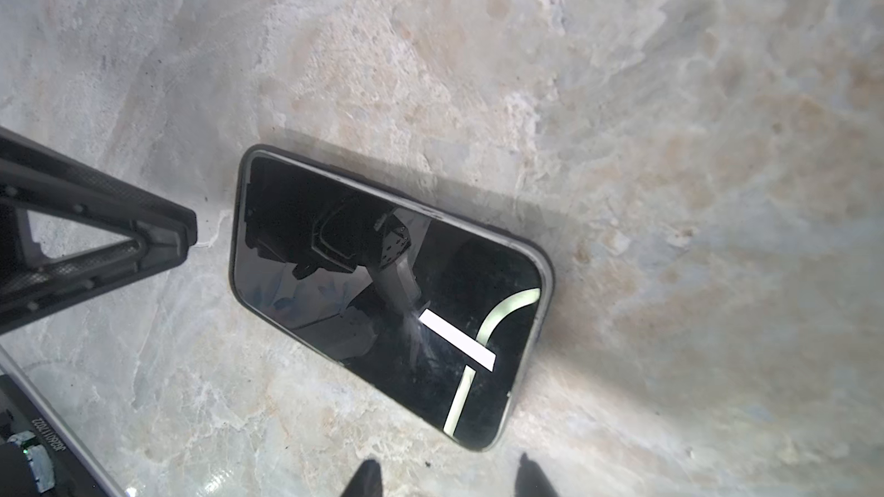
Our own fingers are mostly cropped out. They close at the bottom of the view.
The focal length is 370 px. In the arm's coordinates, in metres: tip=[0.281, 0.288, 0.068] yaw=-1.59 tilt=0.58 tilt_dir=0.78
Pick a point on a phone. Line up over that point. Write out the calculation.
Phone: at (404, 289)
Going straight down, the gripper lands at: (494, 412)
Error right in the image ≈ -0.035 m
Error up in the image ≈ 0.039 m
Image right, in the arm's axes = (cos(yaw), sin(yaw)) = (cos(-1.59), sin(-1.59)) = (-0.019, -1.000)
Image up, in the arm's axes = (-sin(yaw), cos(yaw)) = (1.000, -0.019)
Move = error right × image right + error up × image up = -0.035 × (-0.019, -1.000) + 0.039 × (1.000, -0.019) = (0.040, 0.034) m
New position = tip + move = (0.281, 0.288) + (0.040, 0.034) = (0.321, 0.322) m
Length of the move = √(0.040² + 0.034²) = 0.052 m
Lined up already (within 0.02 m)? 0.052 ≥ 0.02, so no
